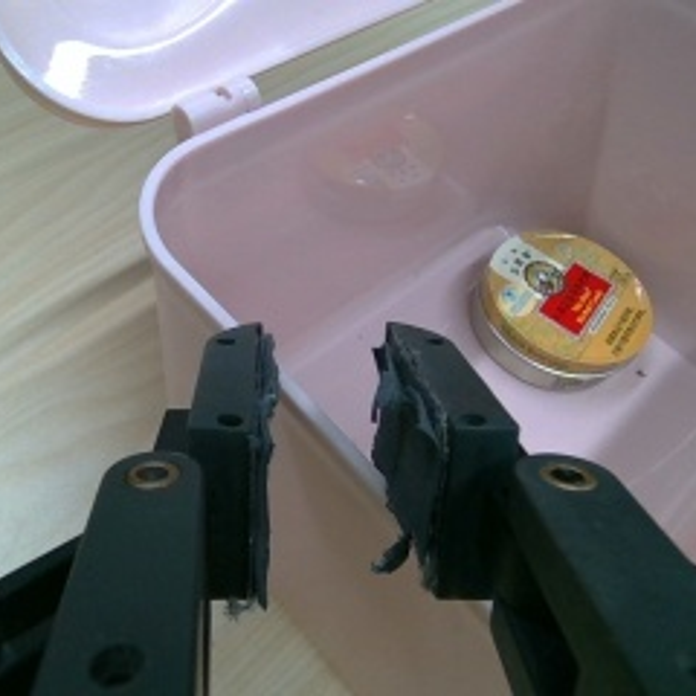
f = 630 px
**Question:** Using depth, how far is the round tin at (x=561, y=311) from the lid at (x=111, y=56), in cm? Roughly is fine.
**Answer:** Roughly 19 cm.

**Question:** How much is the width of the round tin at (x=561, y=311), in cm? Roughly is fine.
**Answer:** It's about 7 cm across.

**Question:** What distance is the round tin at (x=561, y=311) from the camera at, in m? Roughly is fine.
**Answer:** Depth: 0.25 m.

